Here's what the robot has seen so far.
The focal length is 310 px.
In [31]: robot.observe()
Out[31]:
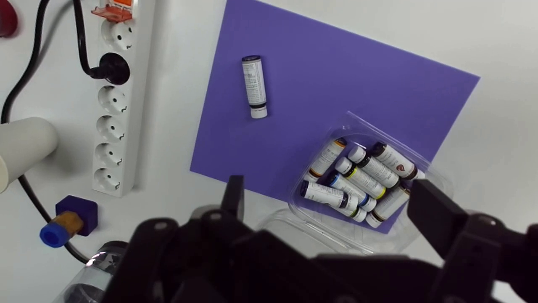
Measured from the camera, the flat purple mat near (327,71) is 39.6 centimeters away.
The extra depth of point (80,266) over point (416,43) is 22.2 centimeters.
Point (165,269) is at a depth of 9.7 centimeters.
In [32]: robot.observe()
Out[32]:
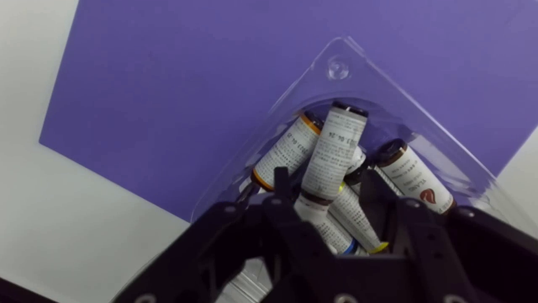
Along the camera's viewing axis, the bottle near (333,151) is 18.9 centimeters out.
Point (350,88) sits 16.5 centimeters from the camera.
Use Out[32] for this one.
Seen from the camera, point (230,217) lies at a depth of 11.3 centimeters.
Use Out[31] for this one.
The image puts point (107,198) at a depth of 52.0 centimeters.
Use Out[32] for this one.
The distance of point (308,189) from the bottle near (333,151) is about 3.1 centimeters.
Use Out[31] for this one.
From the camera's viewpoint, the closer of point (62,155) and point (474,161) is point (474,161).
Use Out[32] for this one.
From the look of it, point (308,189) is 20.2 centimeters from the camera.
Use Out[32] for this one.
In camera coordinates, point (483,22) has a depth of 19.9 centimeters.
